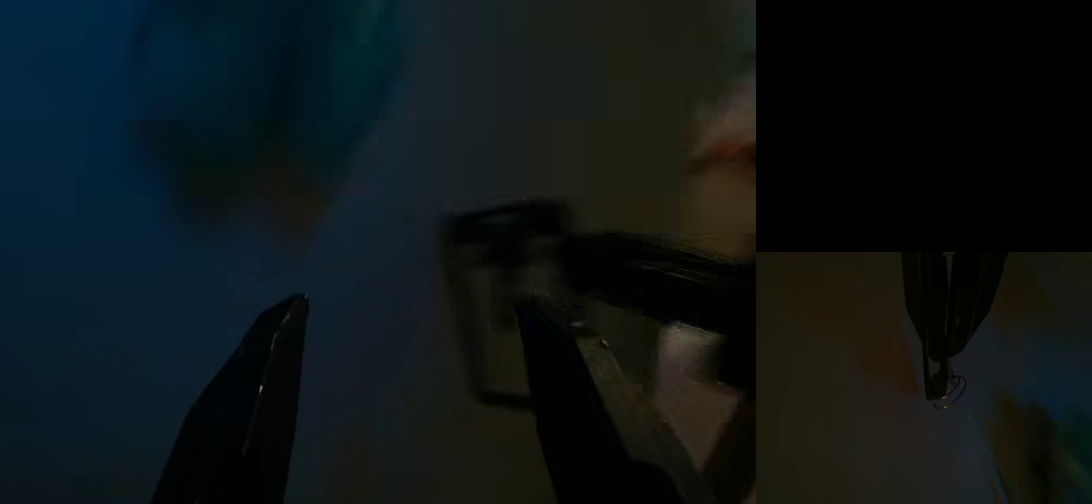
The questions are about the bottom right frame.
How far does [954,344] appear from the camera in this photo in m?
0.084

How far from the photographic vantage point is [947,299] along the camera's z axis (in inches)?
2.66

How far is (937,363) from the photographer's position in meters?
0.092
